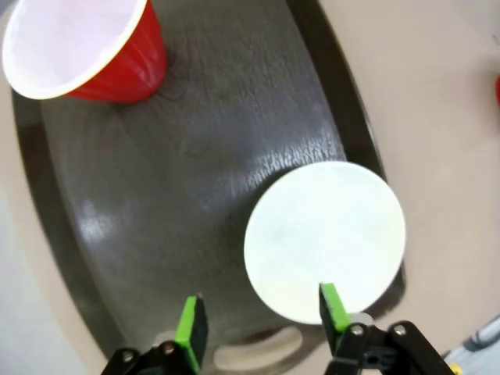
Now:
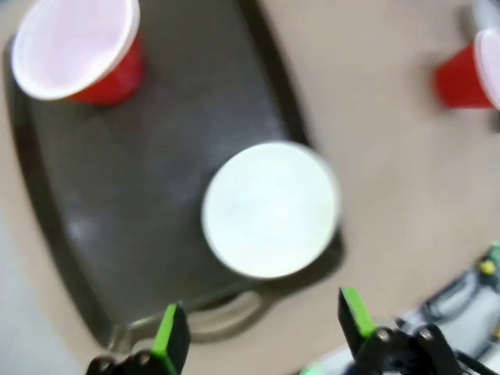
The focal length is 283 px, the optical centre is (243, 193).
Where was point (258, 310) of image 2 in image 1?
[299, 350]
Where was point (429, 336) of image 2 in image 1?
on the gripper
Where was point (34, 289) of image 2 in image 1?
[45, 306]
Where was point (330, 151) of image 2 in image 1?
[396, 169]
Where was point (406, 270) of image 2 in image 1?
[458, 304]
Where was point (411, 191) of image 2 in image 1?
[474, 216]
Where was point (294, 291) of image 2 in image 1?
hidden
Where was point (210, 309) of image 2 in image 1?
[243, 346]
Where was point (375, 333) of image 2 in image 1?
on the gripper
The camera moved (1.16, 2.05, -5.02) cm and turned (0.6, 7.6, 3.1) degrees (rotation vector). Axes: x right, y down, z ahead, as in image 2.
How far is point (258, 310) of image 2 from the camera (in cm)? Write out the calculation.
In image 1: (299, 350)
Lens distortion: too large to triangulate
Depth ≈ 30.1 cm
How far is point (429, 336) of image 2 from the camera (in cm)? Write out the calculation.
In image 1: it moves with the camera, so can't triangulate
Depth ≈ 7.4 cm
